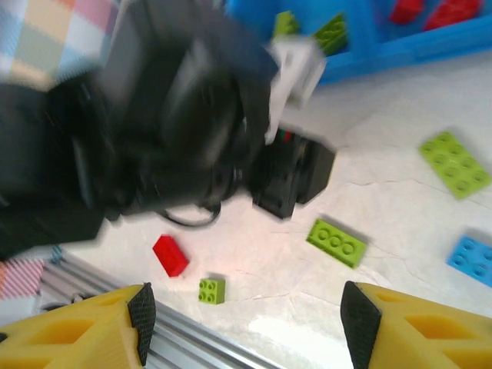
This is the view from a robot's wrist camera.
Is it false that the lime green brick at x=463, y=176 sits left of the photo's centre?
Yes
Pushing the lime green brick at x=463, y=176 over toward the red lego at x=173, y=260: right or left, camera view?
Left
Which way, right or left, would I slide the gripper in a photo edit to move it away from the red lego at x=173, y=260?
Right
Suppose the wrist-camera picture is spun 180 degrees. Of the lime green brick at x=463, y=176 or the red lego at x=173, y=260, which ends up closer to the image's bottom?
The lime green brick
